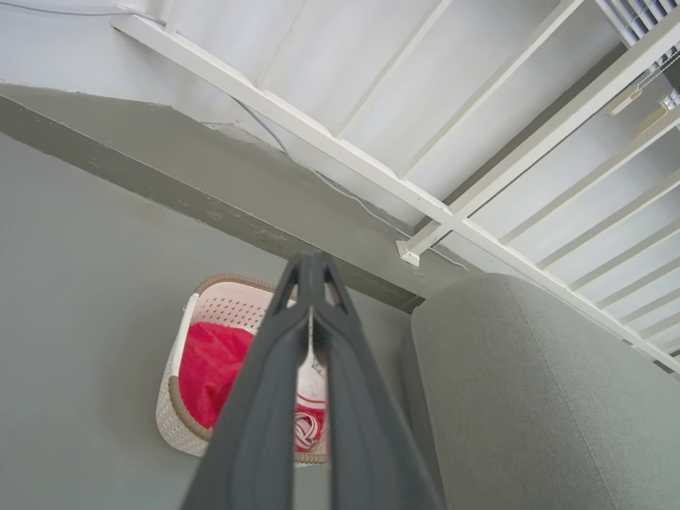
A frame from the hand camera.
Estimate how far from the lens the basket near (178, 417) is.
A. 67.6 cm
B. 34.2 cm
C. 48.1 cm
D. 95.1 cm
B
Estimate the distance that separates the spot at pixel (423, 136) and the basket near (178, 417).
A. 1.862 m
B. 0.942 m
B
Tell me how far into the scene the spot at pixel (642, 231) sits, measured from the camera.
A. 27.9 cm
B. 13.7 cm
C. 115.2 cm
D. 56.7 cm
C
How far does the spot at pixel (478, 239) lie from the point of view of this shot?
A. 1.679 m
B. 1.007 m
B
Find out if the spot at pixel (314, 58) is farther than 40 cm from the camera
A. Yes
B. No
A
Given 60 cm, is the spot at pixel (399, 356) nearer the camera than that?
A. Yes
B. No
B
